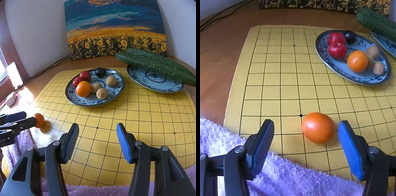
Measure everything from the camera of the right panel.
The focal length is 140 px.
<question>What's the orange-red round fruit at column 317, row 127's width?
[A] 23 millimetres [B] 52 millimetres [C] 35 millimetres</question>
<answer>[C]</answer>
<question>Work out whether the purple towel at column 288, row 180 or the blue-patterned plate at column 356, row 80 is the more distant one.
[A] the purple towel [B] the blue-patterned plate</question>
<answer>[B]</answer>
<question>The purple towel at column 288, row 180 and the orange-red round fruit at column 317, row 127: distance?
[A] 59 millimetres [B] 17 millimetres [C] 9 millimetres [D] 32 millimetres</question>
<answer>[A]</answer>
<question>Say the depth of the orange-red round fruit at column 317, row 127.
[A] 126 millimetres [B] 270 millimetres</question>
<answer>[A]</answer>
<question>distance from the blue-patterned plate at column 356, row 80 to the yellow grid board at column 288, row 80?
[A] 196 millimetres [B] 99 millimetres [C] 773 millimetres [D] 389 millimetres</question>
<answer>[B]</answer>
